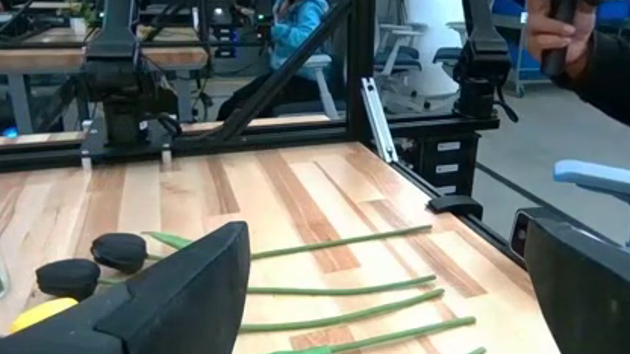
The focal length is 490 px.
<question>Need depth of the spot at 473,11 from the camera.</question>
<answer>Estimated at 80.8 cm.</answer>
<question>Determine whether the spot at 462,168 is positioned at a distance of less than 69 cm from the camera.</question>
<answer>no</answer>
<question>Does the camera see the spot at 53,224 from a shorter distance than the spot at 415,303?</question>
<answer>no</answer>
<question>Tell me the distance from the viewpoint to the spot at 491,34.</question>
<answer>That's 82.2 cm.</answer>
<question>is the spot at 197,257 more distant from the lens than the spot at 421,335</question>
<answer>no</answer>
